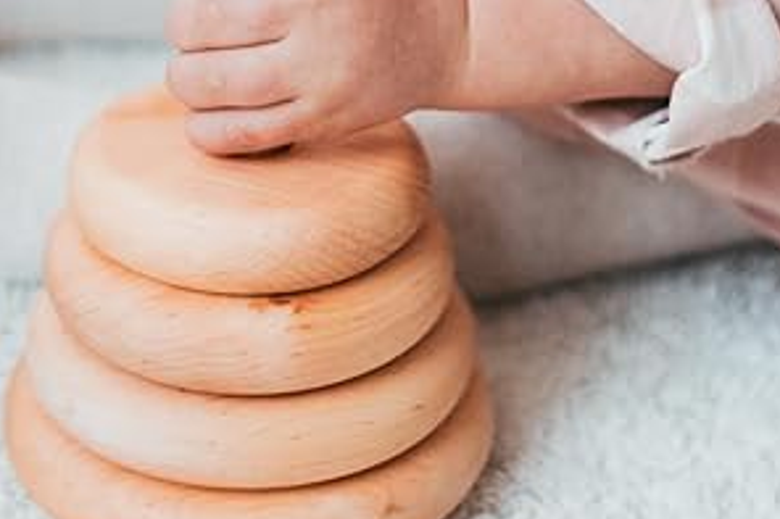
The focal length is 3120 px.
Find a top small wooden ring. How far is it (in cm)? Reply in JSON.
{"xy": [243, 201], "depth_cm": 67.4}
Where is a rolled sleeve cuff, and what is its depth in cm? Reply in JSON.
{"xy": [668, 9], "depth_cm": 69.1}
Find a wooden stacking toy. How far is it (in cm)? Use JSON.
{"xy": [251, 330], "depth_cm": 67.0}
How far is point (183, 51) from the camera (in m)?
0.694
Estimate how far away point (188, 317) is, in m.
0.672
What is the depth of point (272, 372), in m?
0.673
